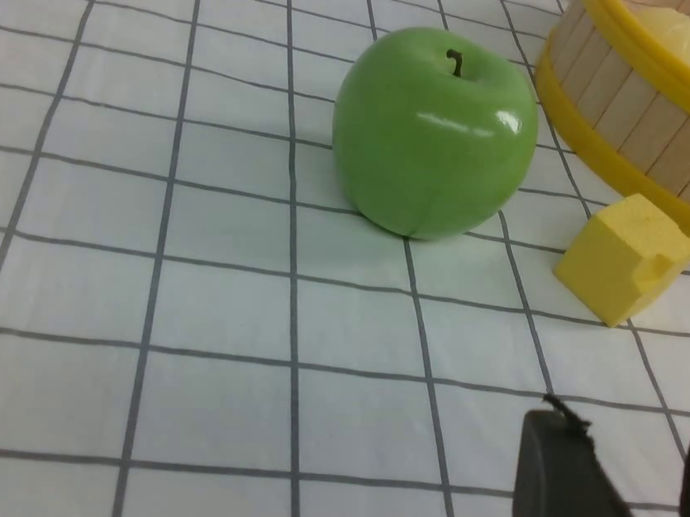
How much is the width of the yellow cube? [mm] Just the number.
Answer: 48
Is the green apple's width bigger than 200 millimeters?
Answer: No
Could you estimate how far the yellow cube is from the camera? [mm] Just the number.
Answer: 289
